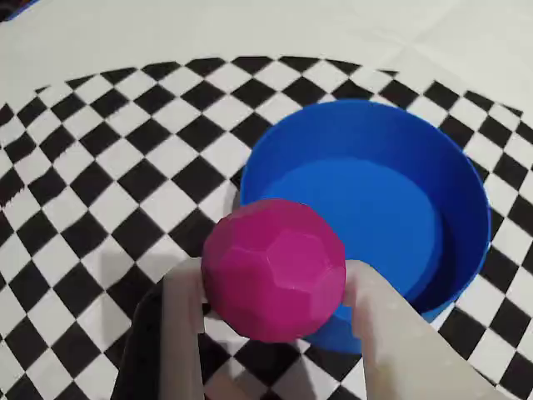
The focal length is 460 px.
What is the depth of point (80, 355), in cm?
16.4
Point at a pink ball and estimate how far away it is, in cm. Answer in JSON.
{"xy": [275, 268], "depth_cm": 10.5}
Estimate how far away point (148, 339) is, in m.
0.083
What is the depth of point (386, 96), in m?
0.258
